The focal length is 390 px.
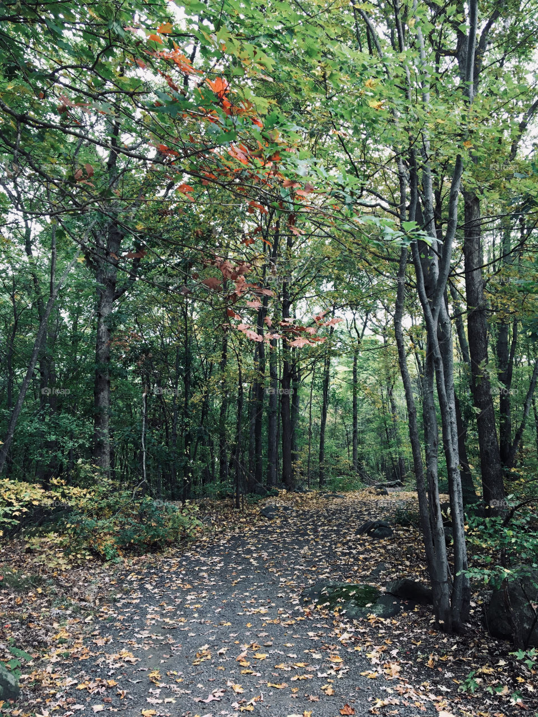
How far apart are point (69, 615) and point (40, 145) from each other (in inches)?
220

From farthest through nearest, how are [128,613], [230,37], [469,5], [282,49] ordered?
1. [128,613]
2. [469,5]
3. [282,49]
4. [230,37]

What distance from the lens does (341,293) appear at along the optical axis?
1134 cm

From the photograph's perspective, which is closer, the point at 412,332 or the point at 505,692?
the point at 505,692

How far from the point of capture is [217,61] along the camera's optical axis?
2.39 metres

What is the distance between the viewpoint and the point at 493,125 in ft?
15.1

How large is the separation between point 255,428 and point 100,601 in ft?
36.4

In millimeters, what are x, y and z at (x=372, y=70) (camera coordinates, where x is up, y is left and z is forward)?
(2788, -1002, 3803)

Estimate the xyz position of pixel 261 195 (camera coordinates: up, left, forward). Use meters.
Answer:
(1.08, 0.05, 2.59)

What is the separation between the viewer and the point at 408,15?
4512 mm

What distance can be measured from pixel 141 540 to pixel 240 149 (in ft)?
26.6

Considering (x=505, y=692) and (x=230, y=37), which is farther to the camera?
(x=505, y=692)

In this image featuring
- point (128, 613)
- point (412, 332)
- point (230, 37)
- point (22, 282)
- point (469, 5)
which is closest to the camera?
point (230, 37)

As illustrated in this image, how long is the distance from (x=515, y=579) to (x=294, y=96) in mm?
5766

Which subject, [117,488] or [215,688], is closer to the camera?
[215,688]

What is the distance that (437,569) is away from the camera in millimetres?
4543

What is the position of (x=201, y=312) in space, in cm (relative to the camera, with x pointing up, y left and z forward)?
(150, 222, 1293)

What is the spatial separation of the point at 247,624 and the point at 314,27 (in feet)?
20.5

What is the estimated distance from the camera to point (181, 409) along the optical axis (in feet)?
45.4

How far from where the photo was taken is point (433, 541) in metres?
4.67

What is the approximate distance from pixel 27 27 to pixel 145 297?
9166 mm

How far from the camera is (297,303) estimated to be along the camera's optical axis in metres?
16.3

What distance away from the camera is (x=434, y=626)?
4.55 m
